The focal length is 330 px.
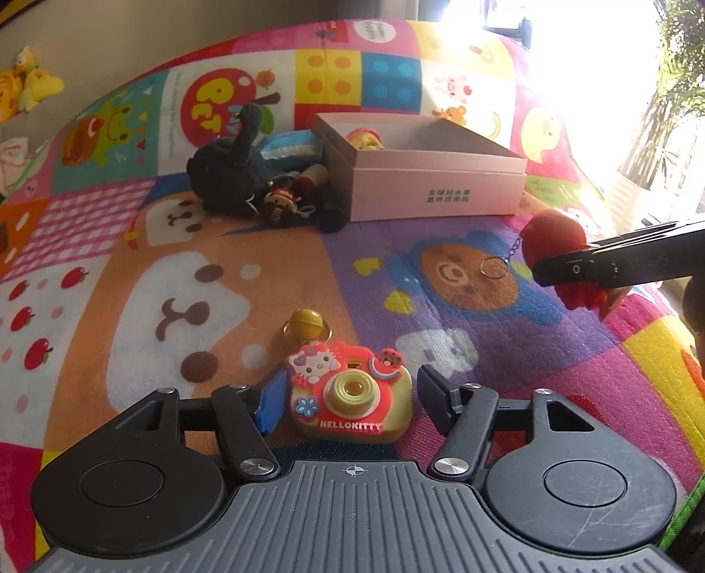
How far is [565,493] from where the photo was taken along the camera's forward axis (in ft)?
0.15

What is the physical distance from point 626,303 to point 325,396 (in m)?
0.28

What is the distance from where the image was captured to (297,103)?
41.8 cm

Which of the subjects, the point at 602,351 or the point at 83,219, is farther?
the point at 83,219

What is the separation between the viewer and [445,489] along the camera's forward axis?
54 millimetres

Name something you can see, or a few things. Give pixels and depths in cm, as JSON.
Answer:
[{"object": "small doll", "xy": [280, 203], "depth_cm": 27.9}, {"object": "gold bell", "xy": [306, 324], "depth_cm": 17.9}, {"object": "black plush", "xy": [229, 176], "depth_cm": 26.6}]

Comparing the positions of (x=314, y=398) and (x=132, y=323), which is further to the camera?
(x=132, y=323)

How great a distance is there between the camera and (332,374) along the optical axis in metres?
0.14

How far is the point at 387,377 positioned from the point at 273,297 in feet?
0.36

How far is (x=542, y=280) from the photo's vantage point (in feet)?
0.60

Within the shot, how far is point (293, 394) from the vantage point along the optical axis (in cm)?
13.2

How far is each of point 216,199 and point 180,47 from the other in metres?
1.13

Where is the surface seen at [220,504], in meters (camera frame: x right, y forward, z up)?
(-0.025, 0.048, -0.040)

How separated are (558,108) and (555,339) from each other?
61.0 cm

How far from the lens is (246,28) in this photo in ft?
2.95

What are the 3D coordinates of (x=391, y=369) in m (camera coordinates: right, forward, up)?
(0.016, 0.140, -0.034)

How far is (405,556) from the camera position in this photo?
38mm

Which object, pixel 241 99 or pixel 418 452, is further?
pixel 241 99
